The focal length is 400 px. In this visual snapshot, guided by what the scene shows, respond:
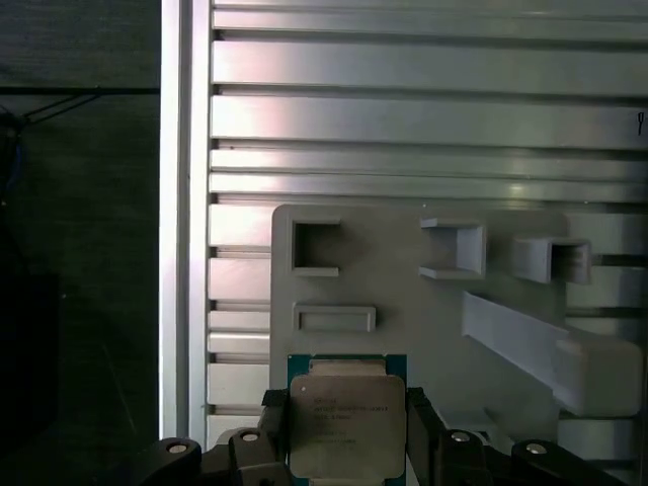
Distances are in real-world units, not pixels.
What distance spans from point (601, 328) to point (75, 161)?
1.28 m

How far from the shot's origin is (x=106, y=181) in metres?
1.14

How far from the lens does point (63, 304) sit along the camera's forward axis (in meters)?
1.15

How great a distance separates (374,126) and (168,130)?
0.497 ft

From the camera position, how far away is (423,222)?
282 millimetres

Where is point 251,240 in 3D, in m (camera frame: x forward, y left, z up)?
(0.299, 0.052, 0.005)

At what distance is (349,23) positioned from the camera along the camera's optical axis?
0.29 meters

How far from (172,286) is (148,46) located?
1.10 m

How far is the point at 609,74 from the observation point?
29.6cm

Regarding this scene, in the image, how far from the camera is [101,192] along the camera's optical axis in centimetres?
114.2

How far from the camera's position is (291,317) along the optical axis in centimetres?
29.3

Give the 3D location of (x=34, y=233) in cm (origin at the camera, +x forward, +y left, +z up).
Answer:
(114.3, 82.5, 4.0)

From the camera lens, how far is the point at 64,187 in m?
1.14

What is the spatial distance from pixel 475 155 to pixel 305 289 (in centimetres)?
16.1

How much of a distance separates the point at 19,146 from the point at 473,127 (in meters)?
1.27

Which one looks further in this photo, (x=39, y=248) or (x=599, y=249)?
(x=39, y=248)

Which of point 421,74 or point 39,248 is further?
point 39,248

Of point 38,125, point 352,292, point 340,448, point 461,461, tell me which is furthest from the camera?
point 38,125

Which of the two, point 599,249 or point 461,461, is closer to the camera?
point 461,461

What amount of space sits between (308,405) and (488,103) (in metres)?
0.26

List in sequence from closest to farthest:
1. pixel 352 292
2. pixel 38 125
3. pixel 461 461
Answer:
pixel 461 461
pixel 352 292
pixel 38 125

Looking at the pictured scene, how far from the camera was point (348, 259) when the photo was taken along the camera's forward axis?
11.53 inches

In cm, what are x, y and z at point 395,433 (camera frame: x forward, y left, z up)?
(14.6, -2.7, -6.8)
